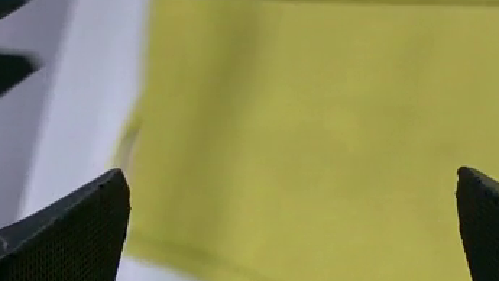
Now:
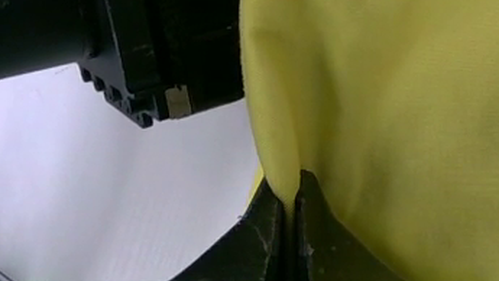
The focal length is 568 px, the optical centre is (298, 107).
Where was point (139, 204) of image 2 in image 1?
out of view
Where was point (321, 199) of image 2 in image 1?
on the gripper
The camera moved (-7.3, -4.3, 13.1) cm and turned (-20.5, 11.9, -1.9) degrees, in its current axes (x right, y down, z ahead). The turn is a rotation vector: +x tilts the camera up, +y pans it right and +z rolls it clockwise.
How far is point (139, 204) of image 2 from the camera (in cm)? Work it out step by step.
Match in image 1: out of view, so can't triangulate
Depth by eye ≈ 30.5 cm
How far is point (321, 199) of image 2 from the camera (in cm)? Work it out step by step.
Match in image 1: it moves with the camera, so can't triangulate
Depth by eye ≈ 12.6 cm
